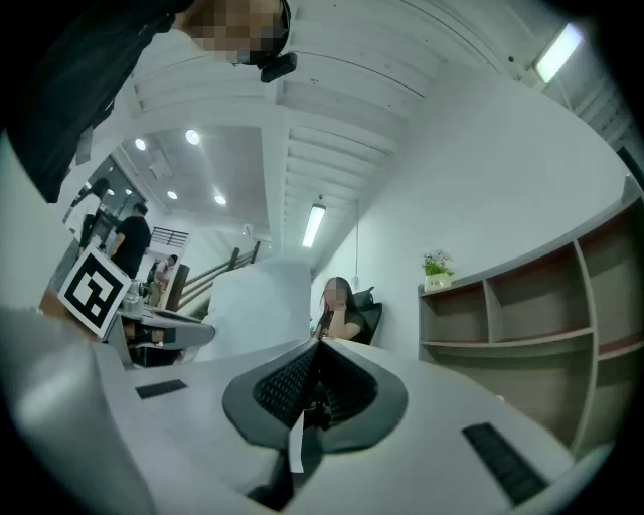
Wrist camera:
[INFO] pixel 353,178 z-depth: 1.949 m
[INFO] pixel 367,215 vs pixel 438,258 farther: Pixel 367,215
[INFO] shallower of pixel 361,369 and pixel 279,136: Pixel 361,369
